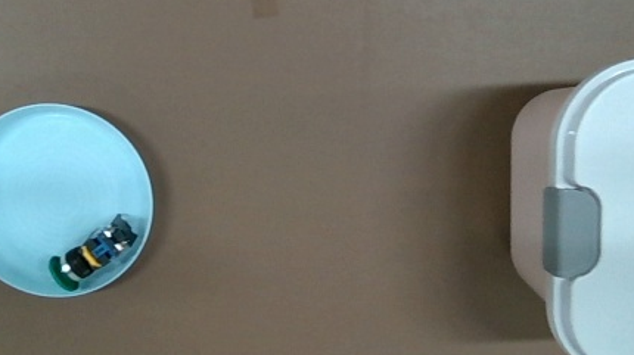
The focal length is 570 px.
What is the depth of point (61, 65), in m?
0.54
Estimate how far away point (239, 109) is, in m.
0.54
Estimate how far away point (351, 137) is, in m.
0.55
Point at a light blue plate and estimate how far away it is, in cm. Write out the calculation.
Pixel: (47, 176)
Opposite edges: (53, 105), (53, 296)
Apparent span = 296 − 105 = 191 px
Actual span ≈ 18.3 cm
Distance = focal length × actual span / apparent span = 570 × 18.3 / 191 = 54.6 cm
